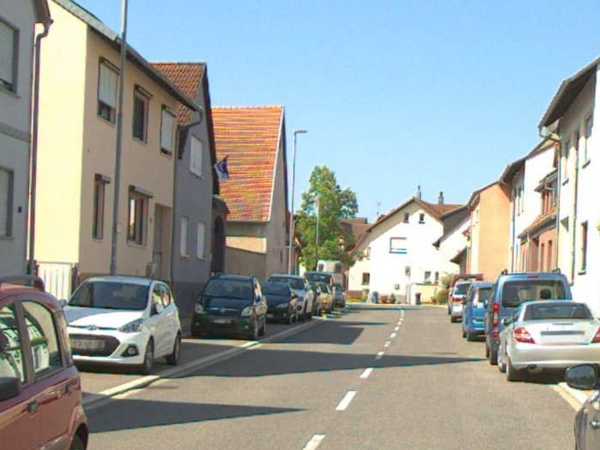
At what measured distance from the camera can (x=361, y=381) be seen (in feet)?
72.6

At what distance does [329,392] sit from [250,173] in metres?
58.5

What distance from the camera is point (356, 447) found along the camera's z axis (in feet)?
43.7

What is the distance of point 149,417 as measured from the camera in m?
16.3

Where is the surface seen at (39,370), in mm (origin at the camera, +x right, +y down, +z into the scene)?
(-1644, 885, 8877)

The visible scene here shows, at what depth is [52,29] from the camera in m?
34.6

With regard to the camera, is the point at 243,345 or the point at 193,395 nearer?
the point at 193,395

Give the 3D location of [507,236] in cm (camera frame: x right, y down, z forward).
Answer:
(1159, 62, 7648)

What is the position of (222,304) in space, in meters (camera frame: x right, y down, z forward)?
(-2.01, 1.98, 36.09)

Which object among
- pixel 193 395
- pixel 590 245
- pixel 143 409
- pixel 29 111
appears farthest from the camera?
pixel 590 245

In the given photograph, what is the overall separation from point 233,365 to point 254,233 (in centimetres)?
4991

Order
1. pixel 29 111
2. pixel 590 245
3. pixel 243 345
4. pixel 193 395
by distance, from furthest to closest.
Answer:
pixel 590 245, pixel 243 345, pixel 29 111, pixel 193 395

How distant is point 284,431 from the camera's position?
1484 centimetres

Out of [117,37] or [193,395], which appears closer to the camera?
[193,395]

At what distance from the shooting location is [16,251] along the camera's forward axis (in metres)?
29.0

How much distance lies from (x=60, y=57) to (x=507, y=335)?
16.3 meters

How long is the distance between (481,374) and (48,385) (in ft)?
56.1

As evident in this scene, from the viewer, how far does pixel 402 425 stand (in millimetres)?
15536

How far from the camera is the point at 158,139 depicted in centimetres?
4371

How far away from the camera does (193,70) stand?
169ft

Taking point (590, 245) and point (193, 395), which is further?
point (590, 245)

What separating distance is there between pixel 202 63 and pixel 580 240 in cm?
1758

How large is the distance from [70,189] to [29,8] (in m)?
5.94
